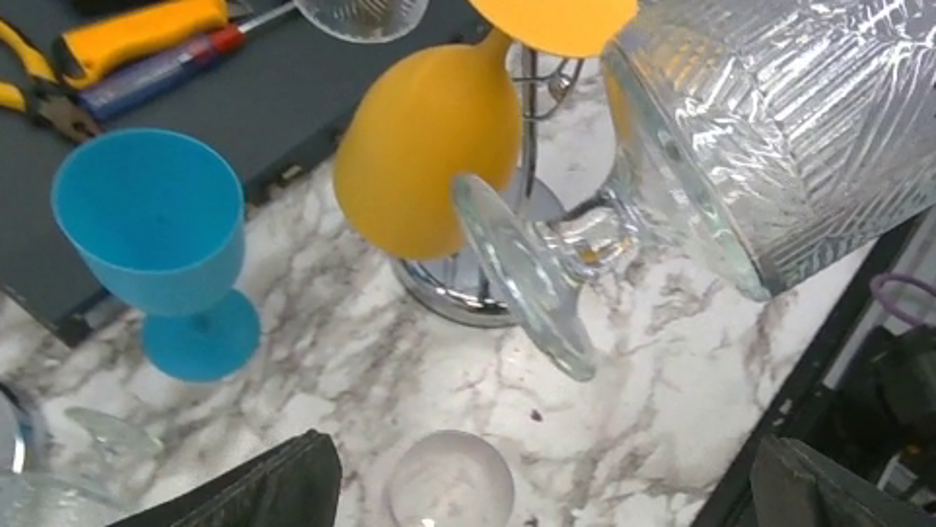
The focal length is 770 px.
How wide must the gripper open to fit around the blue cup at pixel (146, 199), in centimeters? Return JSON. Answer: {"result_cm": 7.8}
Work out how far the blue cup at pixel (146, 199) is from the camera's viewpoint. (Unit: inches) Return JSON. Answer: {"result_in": 16.6}
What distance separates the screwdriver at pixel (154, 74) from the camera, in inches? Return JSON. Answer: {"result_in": 20.5}
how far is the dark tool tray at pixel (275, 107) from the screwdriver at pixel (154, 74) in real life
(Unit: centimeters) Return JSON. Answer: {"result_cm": 7.9}
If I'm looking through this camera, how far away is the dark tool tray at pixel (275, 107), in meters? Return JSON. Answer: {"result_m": 0.556}
